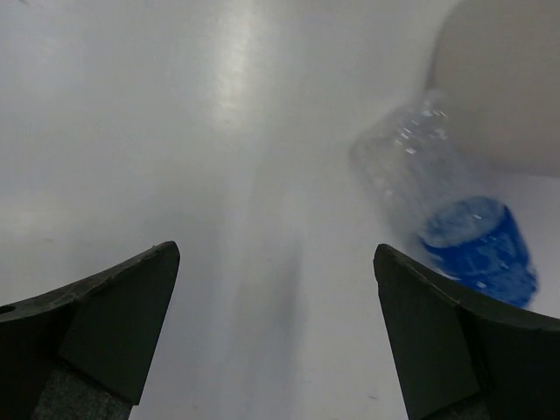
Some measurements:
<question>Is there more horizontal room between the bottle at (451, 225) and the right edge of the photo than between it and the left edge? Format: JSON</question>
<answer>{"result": "no"}</answer>
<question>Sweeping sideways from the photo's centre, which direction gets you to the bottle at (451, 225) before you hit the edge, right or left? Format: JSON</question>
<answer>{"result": "right"}</answer>
